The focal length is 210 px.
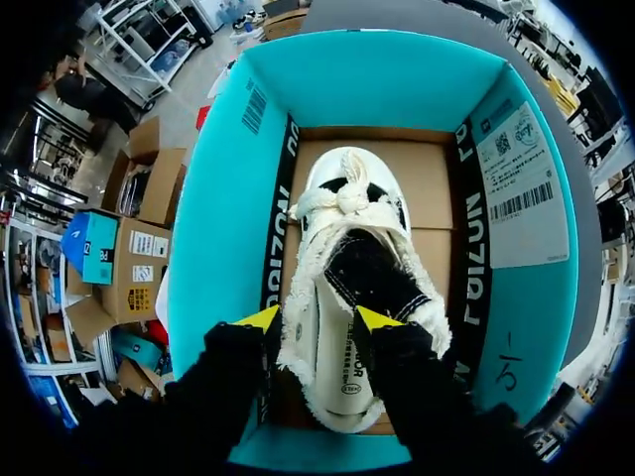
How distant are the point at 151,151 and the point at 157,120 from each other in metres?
0.212

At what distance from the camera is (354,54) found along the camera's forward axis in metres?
0.112

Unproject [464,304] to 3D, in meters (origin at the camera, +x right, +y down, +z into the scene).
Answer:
(0.134, 0.067, 0.152)

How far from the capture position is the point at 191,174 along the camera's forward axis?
0.295 ft

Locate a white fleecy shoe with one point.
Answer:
[349, 212]

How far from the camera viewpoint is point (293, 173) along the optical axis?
8.38 inches

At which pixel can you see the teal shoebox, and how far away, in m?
(223,208), 0.116 m

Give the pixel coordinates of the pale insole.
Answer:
[337,362]

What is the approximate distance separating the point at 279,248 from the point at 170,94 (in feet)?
9.623

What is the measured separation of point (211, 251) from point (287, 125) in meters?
0.144

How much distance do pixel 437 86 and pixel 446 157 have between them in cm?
9.9

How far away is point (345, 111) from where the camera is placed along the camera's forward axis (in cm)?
18.4

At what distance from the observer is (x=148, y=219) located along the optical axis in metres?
0.875

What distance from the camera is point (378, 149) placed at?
0.222 m

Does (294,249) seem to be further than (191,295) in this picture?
Yes

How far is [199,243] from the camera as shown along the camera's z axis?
0.098 m

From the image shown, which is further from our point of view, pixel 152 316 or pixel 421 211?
pixel 152 316

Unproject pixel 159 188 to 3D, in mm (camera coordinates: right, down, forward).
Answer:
(-896, -245, 903)

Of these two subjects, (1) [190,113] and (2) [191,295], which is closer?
(2) [191,295]

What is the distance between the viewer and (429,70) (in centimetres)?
11.2
